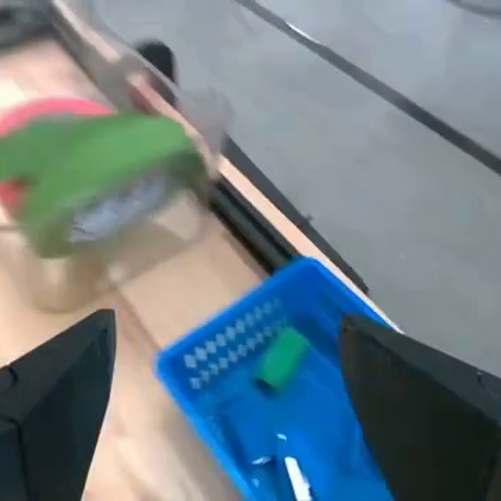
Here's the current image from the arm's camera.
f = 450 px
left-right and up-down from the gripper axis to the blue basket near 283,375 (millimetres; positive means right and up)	(44, -100)
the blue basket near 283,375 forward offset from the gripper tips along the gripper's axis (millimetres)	120
